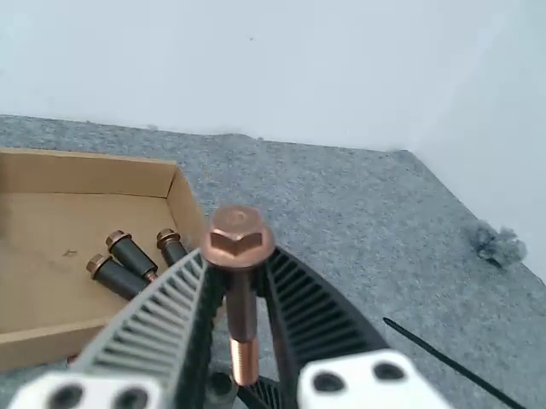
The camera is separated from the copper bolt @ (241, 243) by 10.5 centimeters.
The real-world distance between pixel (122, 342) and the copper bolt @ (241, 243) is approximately 3.8 centimeters.
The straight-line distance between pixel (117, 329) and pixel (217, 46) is 43.8 centimeters.
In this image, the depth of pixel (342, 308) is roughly 9.1 centimeters.
